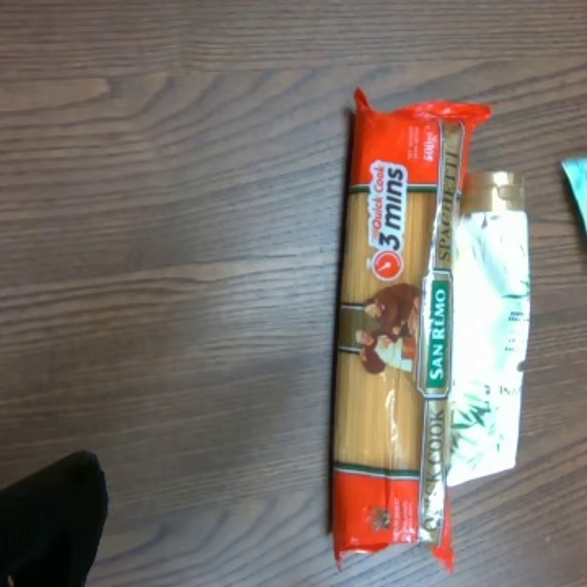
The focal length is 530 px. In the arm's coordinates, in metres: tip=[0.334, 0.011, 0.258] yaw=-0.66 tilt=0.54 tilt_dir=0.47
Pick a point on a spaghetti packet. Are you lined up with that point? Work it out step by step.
Spaghetti packet: pixel (392, 445)
Where the gripper would land: (273, 353)
Error right in the picture: about 0.071 m
Error up in the picture: about -0.056 m
Picture right, in the arm's axes = (cos(yaw), sin(yaw)) = (cos(-0.66), sin(-0.66)) = (0.790, -0.613)
Picture up, in the arm's axes = (-sin(yaw), cos(yaw)) = (0.613, 0.790)
Move = error right * picture right + error up * picture up = 0.071 * (0.790, -0.613) + (-0.056) * (0.613, 0.790) = (0.022, -0.088) m
Goal = tip + move = (0.334, 0.011) + (0.022, -0.088) = (0.356, -0.077) m
Length of the move = sqrt(0.022^2 + (-0.088)^2) = 0.091 m
Lined up (within 0.02 m)? 0.091 >= 0.02, so no
